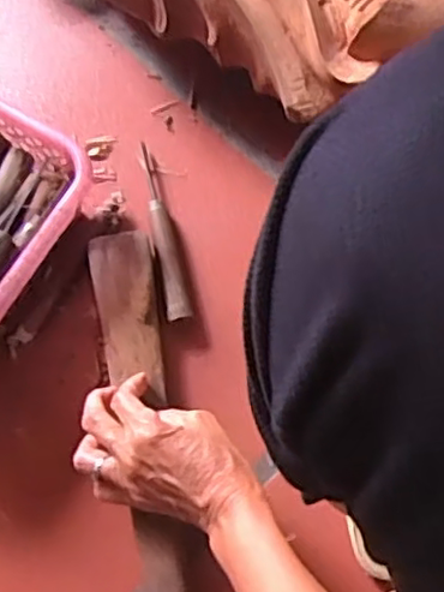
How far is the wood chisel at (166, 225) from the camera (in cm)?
65.2
